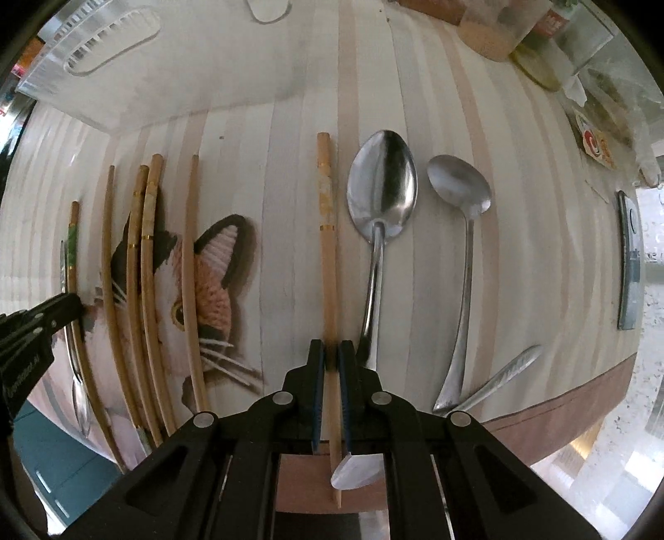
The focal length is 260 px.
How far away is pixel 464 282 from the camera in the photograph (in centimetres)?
12.3

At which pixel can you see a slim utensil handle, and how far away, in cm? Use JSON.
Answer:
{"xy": [506, 370], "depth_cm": 12.5}

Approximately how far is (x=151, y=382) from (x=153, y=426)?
3.3 centimetres

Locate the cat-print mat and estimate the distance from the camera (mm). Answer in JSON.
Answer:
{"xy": [216, 265], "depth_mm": 118}

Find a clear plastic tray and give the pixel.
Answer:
(96, 49)

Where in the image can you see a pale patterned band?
(325, 217)

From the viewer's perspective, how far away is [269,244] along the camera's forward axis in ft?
0.391

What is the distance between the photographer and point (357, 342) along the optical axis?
122 mm

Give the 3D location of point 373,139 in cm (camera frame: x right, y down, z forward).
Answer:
(2.0, -7.0, 11.1)

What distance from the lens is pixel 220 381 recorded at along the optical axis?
0.386ft

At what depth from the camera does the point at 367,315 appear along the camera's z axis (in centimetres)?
12.0

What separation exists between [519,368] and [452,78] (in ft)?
0.665

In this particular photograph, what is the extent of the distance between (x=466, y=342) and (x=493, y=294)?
3.2cm

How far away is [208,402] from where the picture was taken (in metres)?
0.118

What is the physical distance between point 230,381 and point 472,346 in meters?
0.132

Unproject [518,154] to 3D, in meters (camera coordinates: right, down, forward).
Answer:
(0.127, -0.087, 0.125)

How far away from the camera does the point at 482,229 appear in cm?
12.3

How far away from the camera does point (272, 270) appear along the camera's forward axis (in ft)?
0.391
